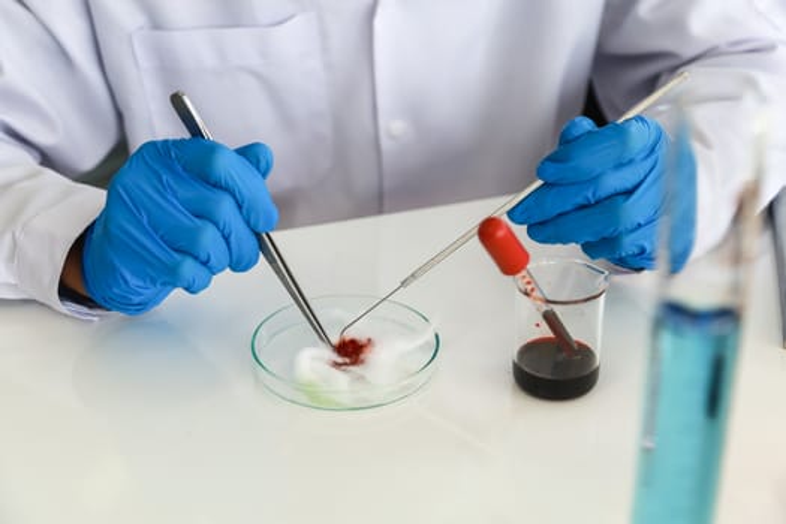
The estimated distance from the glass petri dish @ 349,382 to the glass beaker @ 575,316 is 4.4 in.
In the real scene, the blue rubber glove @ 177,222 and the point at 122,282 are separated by 1.6 in, point to point.
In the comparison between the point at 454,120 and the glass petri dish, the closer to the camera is the glass petri dish.
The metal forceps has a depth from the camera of 28.6 in.
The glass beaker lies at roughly 26.2 in from the camera.
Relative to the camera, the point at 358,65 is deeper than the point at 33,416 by 9.0 in.
